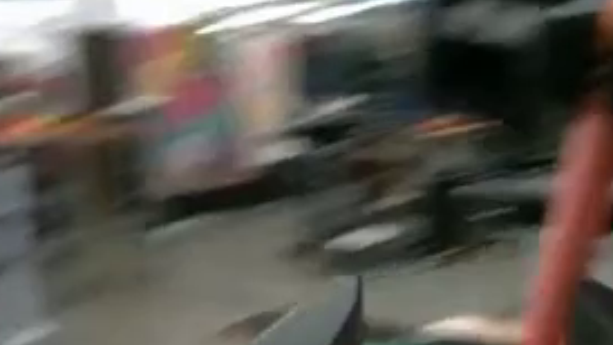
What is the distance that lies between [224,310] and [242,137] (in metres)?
1.299

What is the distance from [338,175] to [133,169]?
130.6 cm

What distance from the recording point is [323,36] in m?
4.723

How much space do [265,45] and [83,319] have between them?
1.985 m

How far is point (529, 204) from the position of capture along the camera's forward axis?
3.464 feet

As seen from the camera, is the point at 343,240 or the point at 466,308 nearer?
the point at 466,308

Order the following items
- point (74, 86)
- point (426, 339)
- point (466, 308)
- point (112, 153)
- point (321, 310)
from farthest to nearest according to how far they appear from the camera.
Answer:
point (112, 153)
point (74, 86)
point (466, 308)
point (426, 339)
point (321, 310)

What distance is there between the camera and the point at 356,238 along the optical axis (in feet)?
16.256

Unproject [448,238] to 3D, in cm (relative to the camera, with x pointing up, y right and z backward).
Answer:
(-42.4, 92.1, -458.4)

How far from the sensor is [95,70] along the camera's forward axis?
4.407 m

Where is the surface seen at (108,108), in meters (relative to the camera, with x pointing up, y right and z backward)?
(0.374, -1.144, -4.459)

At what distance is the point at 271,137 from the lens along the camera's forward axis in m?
4.839

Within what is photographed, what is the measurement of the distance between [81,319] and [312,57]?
2.091 metres

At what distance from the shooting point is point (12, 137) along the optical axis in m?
4.004

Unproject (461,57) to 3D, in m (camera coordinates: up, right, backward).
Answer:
(0.034, 0.046, -0.208)

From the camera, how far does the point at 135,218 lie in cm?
473.5

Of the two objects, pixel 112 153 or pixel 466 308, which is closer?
pixel 466 308

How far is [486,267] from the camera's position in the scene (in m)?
4.359

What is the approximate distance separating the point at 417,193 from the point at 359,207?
16.19 inches

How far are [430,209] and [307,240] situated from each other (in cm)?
105.3

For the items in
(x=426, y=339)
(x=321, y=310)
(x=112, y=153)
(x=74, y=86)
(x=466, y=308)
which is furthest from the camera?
(x=112, y=153)

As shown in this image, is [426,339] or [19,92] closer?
[426,339]

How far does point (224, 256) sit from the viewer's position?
5.193 metres
